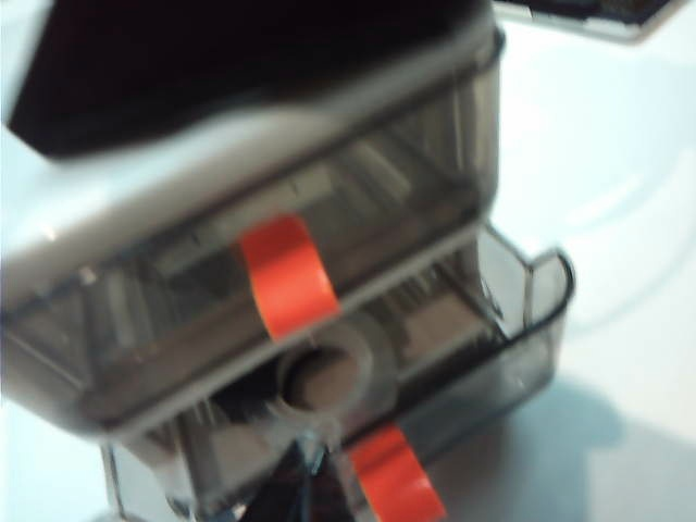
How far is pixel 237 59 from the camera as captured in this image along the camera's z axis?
9.5cm

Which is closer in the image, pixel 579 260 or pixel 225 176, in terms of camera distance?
pixel 225 176

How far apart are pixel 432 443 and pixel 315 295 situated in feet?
0.298

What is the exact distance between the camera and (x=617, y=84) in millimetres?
325

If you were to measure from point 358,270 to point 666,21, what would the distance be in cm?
36.9

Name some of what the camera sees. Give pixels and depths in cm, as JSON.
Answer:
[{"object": "handles", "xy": [286, 274], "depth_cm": 10.8}]

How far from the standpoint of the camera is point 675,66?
323 millimetres

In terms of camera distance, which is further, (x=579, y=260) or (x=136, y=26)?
(x=579, y=260)

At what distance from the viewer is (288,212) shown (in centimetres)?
11.3

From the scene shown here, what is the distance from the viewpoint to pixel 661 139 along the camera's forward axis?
0.932 feet

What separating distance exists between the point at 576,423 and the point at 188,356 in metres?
0.153

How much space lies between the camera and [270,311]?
0.106 meters

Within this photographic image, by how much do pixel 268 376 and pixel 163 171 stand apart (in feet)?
0.291

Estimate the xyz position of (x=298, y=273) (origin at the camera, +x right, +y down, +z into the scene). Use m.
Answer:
(-0.013, 0.002, 0.108)

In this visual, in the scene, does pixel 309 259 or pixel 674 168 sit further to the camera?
pixel 674 168

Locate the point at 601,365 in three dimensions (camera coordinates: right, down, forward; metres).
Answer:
(0.102, 0.043, 0.207)

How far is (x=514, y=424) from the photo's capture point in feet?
0.657

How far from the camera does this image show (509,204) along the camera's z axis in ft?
0.913
